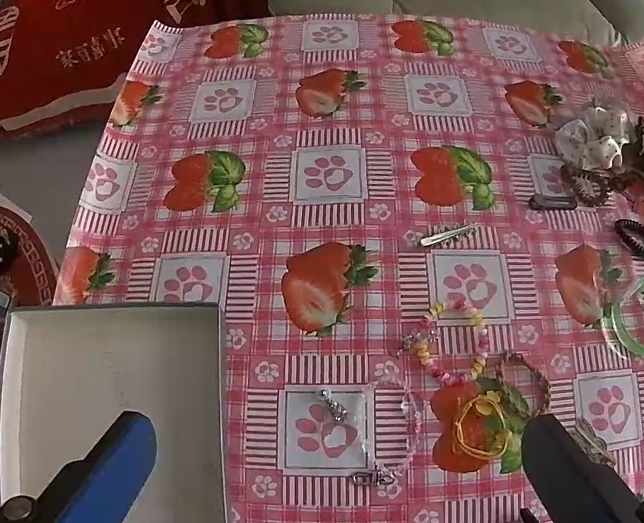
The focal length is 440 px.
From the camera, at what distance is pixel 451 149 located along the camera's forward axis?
0.45m

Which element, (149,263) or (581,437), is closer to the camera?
(581,437)

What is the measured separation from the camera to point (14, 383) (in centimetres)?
32.5

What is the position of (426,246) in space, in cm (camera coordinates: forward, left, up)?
(39.5, -9.6, 1.4)

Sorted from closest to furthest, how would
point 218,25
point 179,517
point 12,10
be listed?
point 179,517
point 218,25
point 12,10

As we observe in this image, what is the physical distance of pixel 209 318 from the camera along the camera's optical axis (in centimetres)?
35.2

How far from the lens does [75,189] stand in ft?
3.64

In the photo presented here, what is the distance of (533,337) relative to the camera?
13.88 inches

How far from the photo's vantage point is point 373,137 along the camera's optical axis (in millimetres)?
456

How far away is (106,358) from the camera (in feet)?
1.15

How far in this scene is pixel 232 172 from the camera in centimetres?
44.7

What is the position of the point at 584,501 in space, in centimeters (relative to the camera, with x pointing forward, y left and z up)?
(6.9, -5.5, -4.9)

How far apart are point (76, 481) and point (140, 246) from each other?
0.37 meters

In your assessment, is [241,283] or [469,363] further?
[241,283]

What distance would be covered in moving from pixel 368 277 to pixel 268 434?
0.527 feet

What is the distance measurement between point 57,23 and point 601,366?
53.30 inches

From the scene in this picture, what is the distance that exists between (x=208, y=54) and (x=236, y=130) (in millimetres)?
165
